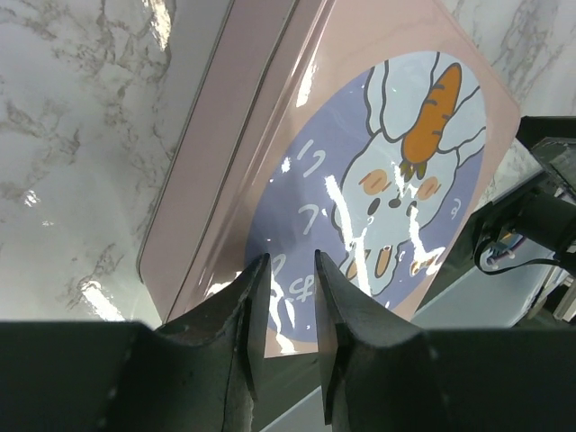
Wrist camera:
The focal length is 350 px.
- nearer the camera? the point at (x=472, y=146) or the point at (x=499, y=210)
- the point at (x=472, y=146)
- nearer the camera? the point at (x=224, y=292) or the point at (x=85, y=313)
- the point at (x=224, y=292)
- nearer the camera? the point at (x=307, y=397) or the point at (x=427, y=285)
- the point at (x=427, y=285)
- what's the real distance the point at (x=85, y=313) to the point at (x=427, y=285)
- 21.5 centimetres
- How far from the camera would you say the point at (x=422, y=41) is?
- 13.8 centimetres
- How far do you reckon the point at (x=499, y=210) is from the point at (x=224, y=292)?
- 42.5 centimetres
